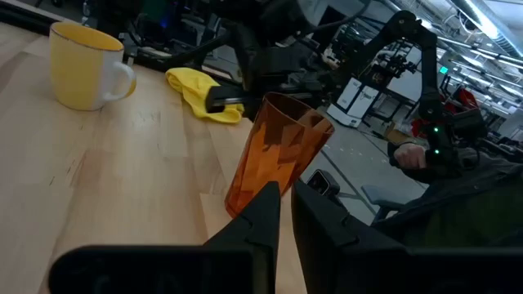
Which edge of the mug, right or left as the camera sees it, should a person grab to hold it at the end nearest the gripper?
Right.
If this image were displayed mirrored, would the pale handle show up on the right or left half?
Right.
